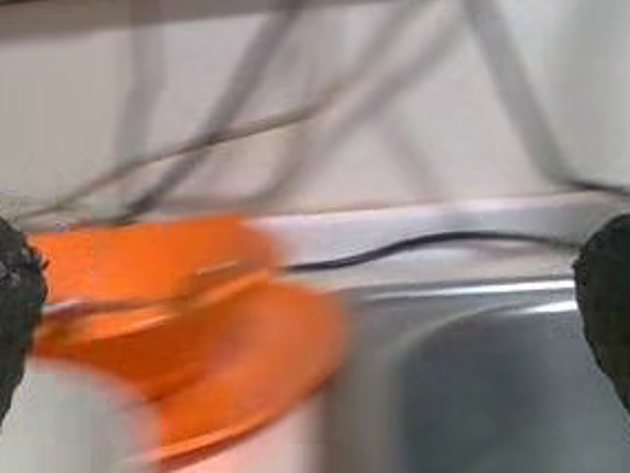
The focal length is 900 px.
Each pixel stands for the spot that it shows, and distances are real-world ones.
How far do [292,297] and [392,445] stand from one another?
0.464 feet

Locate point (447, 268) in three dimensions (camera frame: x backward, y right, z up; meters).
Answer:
(-0.566, 0.081, -0.020)

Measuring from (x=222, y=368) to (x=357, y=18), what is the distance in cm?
26.6

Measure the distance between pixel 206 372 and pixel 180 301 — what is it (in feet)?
0.226

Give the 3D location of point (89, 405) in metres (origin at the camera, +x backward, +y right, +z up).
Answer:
(-0.234, -0.060, -0.045)

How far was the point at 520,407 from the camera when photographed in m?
0.500

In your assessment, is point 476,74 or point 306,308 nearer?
point 306,308

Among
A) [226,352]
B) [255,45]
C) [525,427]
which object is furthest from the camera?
[255,45]

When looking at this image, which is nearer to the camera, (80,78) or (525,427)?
(525,427)

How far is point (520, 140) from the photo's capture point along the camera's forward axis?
23.11 inches

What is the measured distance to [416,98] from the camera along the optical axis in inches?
22.96

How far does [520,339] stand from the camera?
1.628 feet

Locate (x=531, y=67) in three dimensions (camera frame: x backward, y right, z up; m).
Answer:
(-0.577, 0.137, 0.108)

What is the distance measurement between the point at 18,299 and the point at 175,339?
275 mm

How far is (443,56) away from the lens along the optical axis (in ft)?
1.893

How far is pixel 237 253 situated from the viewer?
45.9cm

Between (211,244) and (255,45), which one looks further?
(255,45)

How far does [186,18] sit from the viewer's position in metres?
0.574

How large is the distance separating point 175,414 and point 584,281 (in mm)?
292

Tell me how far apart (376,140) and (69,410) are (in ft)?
1.257

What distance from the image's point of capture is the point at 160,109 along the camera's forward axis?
58.5 cm

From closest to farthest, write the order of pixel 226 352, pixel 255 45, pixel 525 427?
pixel 226 352 → pixel 525 427 → pixel 255 45

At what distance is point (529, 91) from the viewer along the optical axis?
1.903ft
